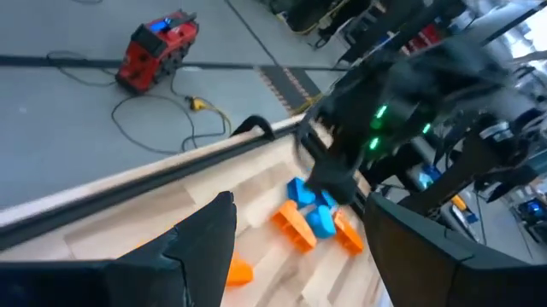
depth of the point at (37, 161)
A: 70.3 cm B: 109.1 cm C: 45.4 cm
B

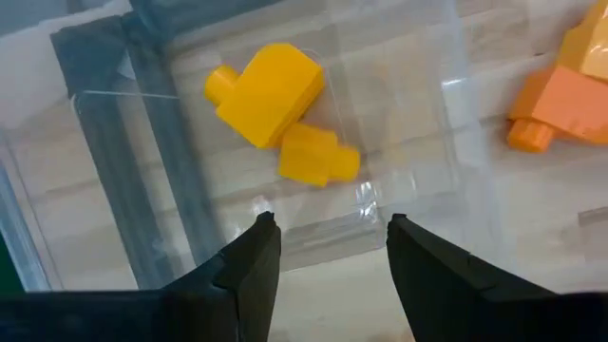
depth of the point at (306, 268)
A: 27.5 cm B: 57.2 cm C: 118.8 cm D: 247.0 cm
A

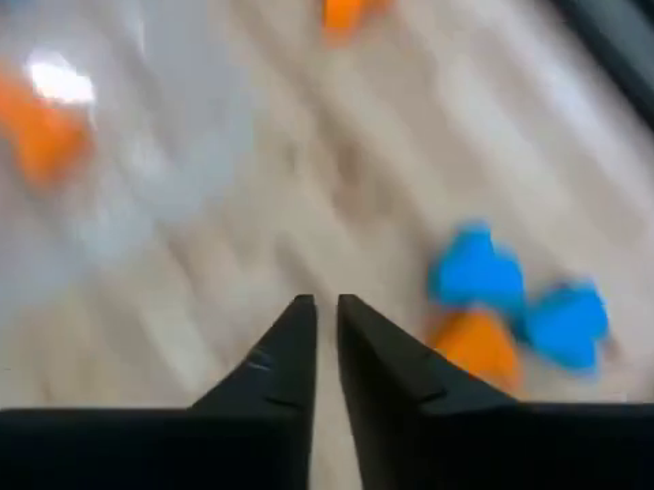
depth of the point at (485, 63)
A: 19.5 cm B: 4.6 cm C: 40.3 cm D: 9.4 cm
C

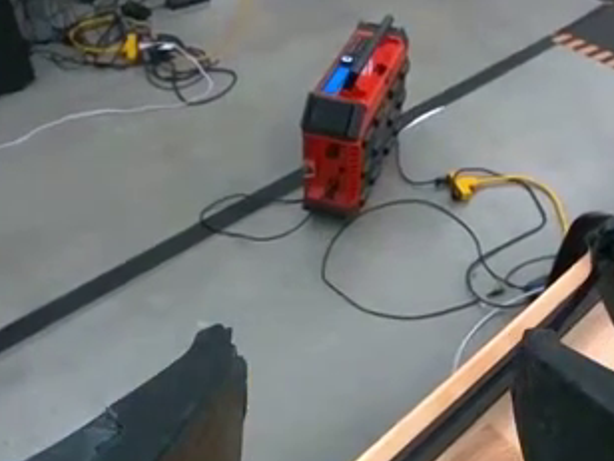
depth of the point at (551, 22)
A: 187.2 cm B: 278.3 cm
B

